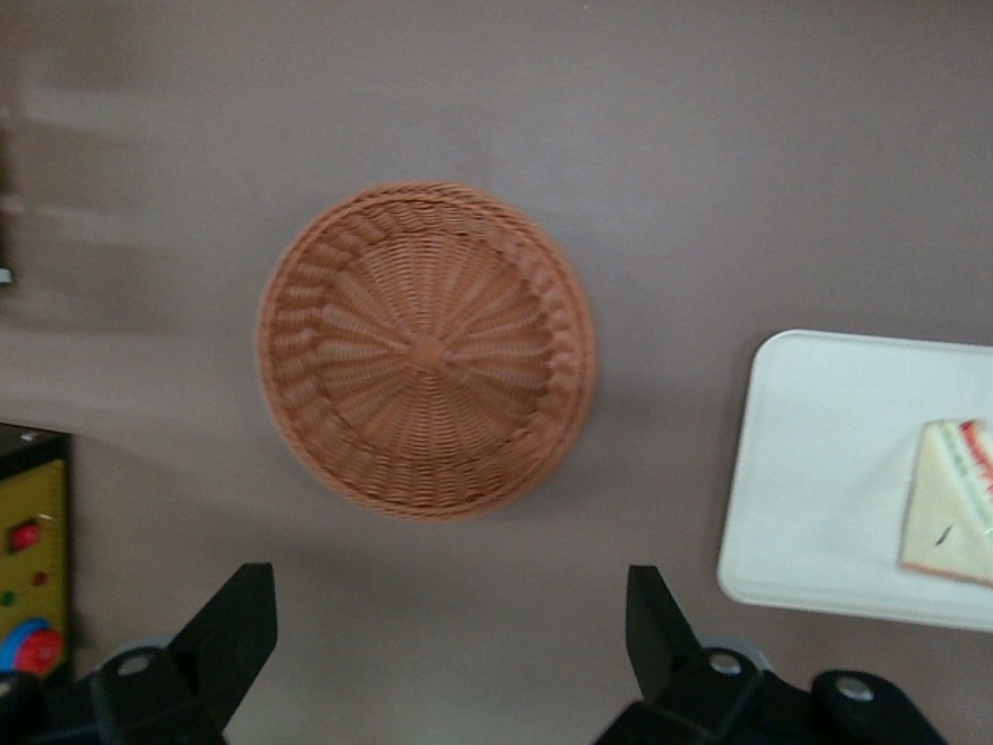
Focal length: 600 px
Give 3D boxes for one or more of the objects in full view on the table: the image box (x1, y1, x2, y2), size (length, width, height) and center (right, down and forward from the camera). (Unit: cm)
- round wicker basket: [258, 182, 596, 520], [28.4, 28.2, 5.9], [-6.1, -1.5, 54.0] cm

